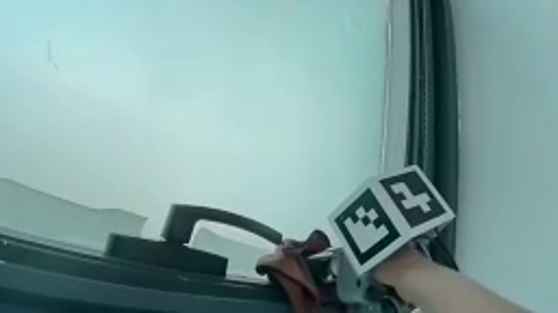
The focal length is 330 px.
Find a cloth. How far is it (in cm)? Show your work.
Location: (289, 270)
Edge pixels: (283, 241), (332, 308)
Apparent size = √((332 − 283)² + (308 − 241)²) = 83 px
Physical size ≈ 9.2 cm
Depth = focal length × physical size / apparent size = 330 × 9.2 / 83 = 36.6 cm
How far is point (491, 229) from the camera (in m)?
0.510
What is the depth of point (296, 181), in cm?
45.0
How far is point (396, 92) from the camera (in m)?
0.628
